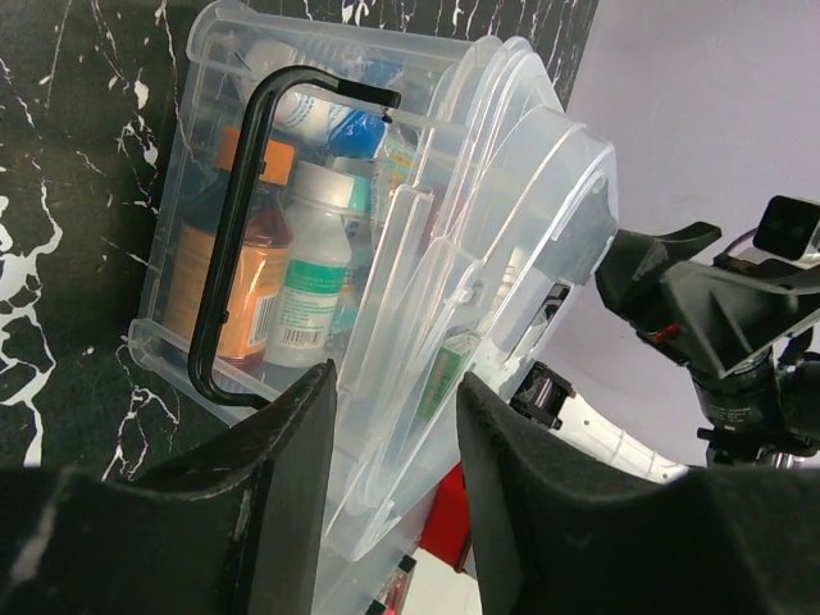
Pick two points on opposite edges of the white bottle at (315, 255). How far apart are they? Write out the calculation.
True span ≈ 8.3 cm
Edge pixels: (299, 367), (328, 169)
Span in pixels = √((328 - 299)² + (367 - 169)²) = 200 px
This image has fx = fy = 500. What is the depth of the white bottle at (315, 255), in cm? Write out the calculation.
Distance from the camera = focal length · true span / span in pixels = 500 · 8.3 / 200 = 20.8 cm
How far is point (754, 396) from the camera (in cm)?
37.3
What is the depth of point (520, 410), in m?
0.606
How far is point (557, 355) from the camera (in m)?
0.918
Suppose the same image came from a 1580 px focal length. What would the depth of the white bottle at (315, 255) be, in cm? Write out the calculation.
Distance from the camera = focal length · true span / span in pixels = 1580 · 8.3 / 200 = 65.6 cm
